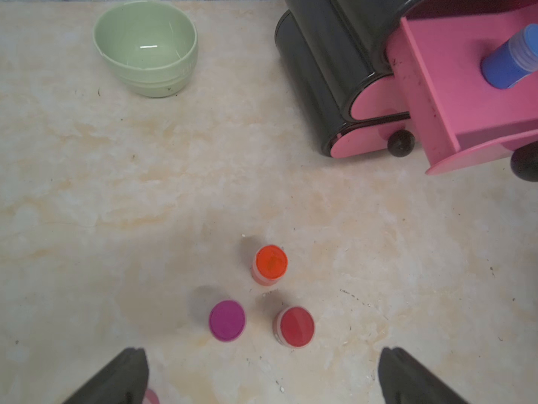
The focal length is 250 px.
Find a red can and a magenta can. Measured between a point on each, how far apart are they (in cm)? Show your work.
Red can: at (293, 326), depth ≈ 21.5 cm
Magenta can: at (226, 320), depth ≈ 21.2 cm
Difference in the image plane ≈ 5.7 cm
Depth difference = 21.5 − 21.2 = 0.3 cm
Total distance = √(difference in the image plane² + depth difference²) = √(5.7² + 0.3²) = 5.7 cm
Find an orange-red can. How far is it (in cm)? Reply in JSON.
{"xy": [271, 264], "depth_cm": 23.4}
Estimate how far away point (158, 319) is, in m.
0.23
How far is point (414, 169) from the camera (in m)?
0.33
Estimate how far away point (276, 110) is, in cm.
34.1
